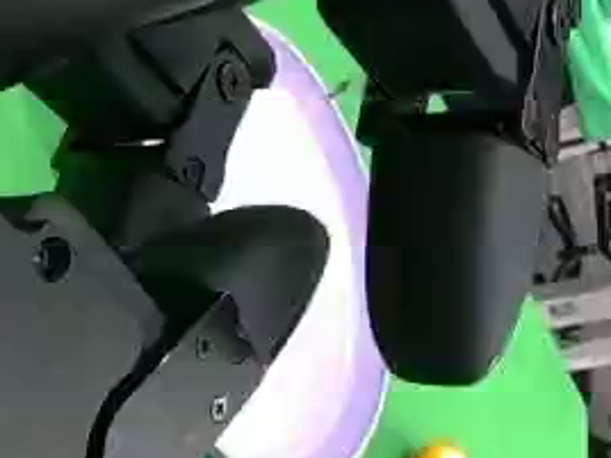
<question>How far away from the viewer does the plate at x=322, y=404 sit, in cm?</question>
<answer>41.0 centimetres</answer>
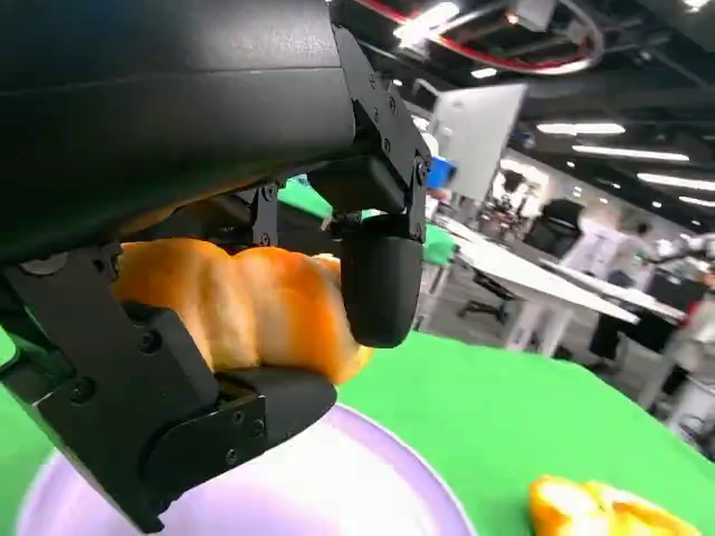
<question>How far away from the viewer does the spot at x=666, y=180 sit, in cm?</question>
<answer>531.0 centimetres</answer>
